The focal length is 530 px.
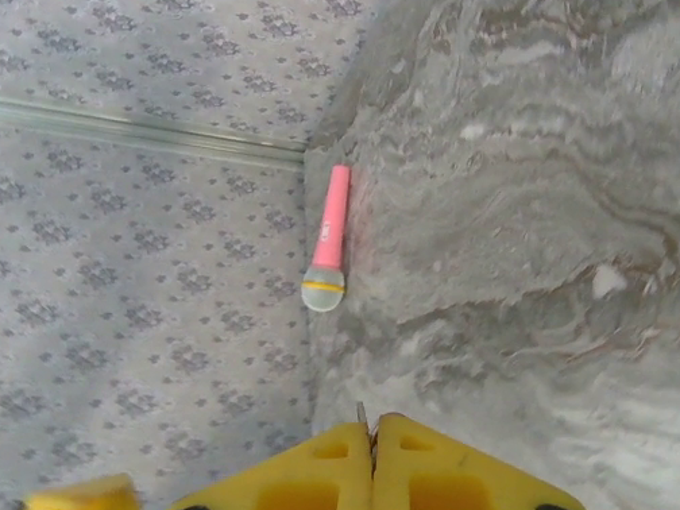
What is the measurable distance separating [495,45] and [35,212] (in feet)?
2.165

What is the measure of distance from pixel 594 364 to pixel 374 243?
31.9 cm

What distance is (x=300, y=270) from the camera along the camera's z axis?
0.861 m

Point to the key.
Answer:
(362, 421)

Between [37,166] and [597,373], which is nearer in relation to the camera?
[597,373]

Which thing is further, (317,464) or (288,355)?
(288,355)

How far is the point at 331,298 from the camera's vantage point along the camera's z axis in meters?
0.624

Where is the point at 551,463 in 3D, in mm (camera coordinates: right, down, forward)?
(123, 122, 301)

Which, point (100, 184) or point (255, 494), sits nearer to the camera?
point (255, 494)

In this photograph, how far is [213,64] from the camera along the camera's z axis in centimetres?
73.8

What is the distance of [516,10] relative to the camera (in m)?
0.370

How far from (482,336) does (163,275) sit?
542 mm

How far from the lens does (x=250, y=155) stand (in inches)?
35.35

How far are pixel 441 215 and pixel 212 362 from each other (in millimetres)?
451

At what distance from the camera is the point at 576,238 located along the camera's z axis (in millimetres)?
297

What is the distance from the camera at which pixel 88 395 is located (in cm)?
68.8

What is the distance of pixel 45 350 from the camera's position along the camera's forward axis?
0.691 meters

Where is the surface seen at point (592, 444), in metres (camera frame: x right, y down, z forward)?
(0.135, 0.101, 0.274)

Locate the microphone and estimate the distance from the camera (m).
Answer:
(327, 257), 0.631 m
